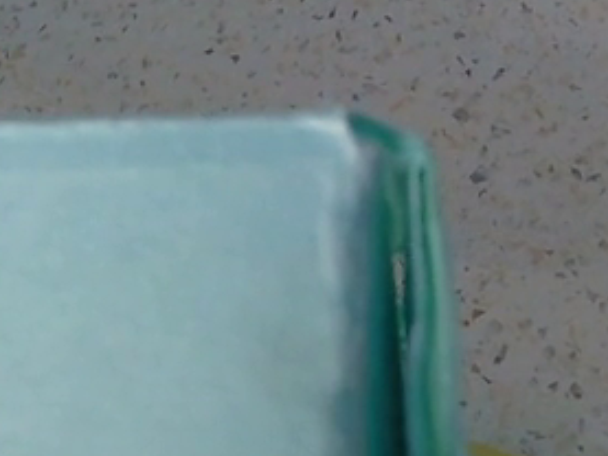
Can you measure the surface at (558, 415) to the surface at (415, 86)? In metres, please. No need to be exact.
~0.09 metres

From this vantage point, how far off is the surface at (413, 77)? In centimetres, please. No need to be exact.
It's about 22 centimetres away.

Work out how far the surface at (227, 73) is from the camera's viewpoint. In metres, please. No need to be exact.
I'd estimate 0.24 metres.

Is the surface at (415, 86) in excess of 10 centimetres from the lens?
Yes.

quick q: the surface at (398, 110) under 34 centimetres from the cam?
Yes.

